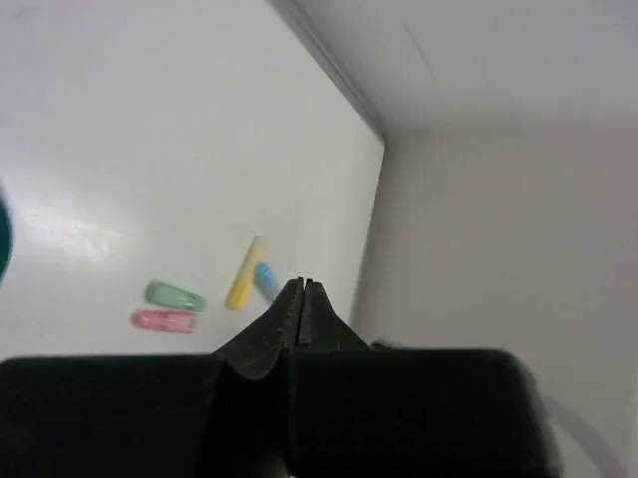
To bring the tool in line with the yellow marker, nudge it left.
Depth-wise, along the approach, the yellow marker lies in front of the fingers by 23.4 centimetres.
